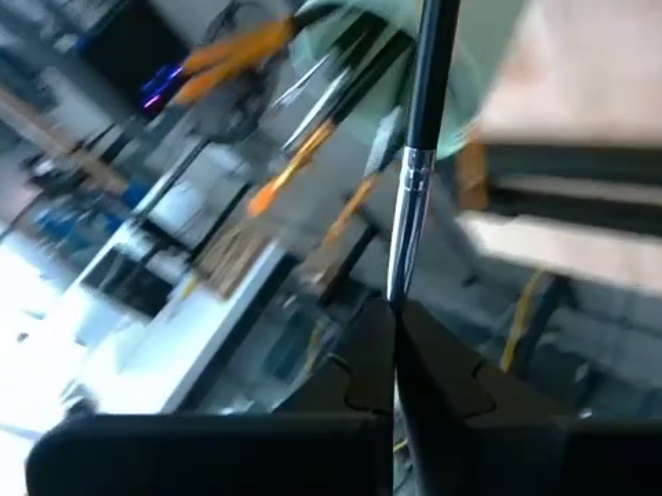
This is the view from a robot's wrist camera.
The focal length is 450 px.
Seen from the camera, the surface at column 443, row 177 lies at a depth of 0.38 m.
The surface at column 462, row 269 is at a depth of 2.94 m.
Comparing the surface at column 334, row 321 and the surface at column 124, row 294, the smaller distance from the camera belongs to the surface at column 334, row 321.
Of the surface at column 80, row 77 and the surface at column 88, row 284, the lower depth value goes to the surface at column 80, row 77.
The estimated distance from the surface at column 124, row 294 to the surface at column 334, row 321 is 1.44 m.
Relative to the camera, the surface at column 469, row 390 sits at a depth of 0.06 m.
